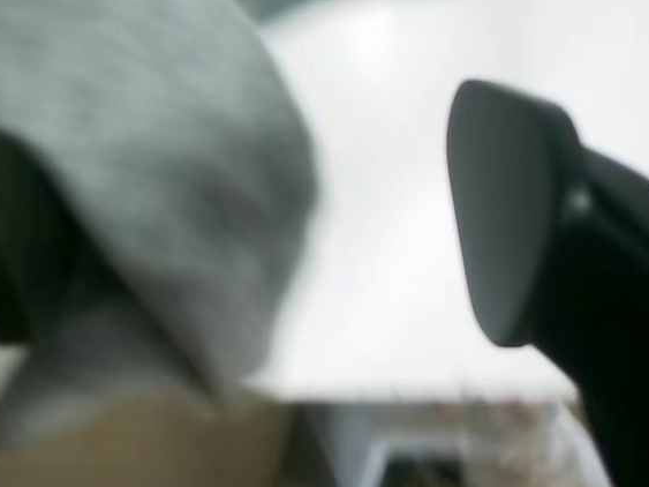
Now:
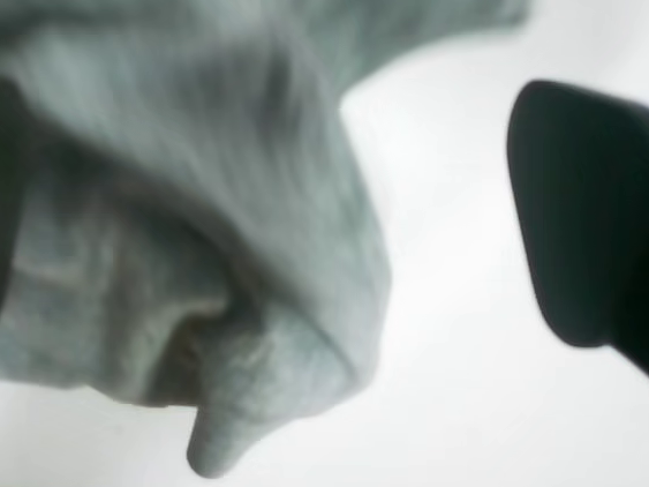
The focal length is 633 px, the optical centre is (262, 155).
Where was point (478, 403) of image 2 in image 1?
hidden
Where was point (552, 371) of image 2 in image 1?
hidden
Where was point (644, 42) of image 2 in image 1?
out of view
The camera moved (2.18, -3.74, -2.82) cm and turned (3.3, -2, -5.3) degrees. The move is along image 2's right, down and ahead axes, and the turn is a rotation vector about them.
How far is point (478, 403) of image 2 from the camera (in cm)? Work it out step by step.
Match in image 1: hidden, so can't triangulate
Estimated depth ≈ 23.2 cm
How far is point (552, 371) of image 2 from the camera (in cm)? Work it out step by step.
Match in image 1: hidden, so can't triangulate
Estimated depth ≈ 23.6 cm
